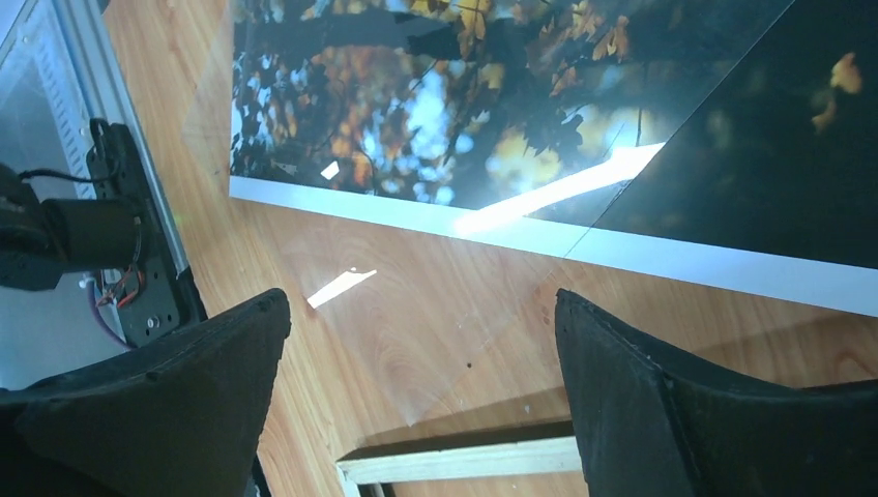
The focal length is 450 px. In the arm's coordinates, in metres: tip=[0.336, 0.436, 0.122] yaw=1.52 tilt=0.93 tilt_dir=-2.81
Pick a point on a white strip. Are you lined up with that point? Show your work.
White strip: at (809, 282)
Going straight down, the gripper lands at: (510, 271)
Offset right in the picture ≈ 0.123 m
Offset up in the picture ≈ 0.003 m
Picture right, in the arm's axes = (cos(yaw), sin(yaw)) = (cos(1.52), sin(1.52)) = (0.051, 0.999)
Picture up, in the arm's axes = (-sin(yaw), cos(yaw)) = (-0.999, 0.051)
Move = offset right * picture right + offset up * picture up = 0.123 * (0.051, 0.999) + 0.003 * (-0.999, 0.051) = (0.003, 0.123) m
Target = tip + move = (0.336, 0.436) + (0.003, 0.123) = (0.339, 0.559) m
Distance to move = sqrt(0.003^2 + 0.123^2) = 0.123 m
Lined up (within 0.02 m)? 0.123 >= 0.02, so no
